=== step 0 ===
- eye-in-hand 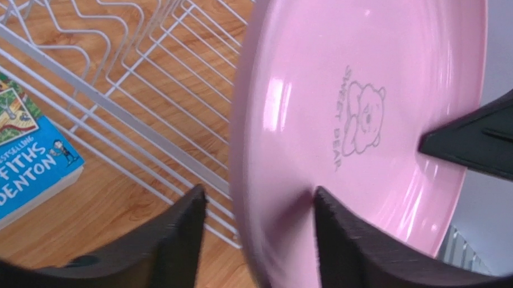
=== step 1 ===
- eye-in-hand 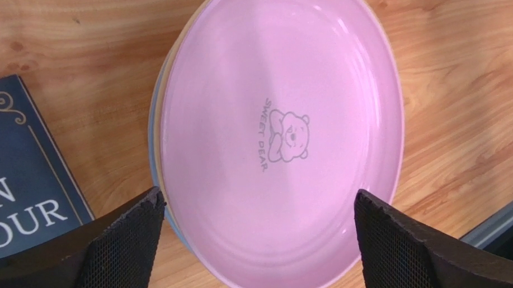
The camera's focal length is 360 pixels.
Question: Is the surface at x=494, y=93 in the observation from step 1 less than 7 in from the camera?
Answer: No

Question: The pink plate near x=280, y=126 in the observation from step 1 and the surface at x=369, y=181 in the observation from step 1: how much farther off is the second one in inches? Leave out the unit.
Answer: 1.5

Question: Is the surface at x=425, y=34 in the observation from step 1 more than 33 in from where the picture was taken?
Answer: No

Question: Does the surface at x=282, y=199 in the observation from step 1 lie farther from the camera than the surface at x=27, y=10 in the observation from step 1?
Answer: Yes

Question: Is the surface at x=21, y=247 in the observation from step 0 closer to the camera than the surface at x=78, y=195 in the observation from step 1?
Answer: No

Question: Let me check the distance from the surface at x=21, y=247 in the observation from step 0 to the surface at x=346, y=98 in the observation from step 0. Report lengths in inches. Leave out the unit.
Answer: 10.5

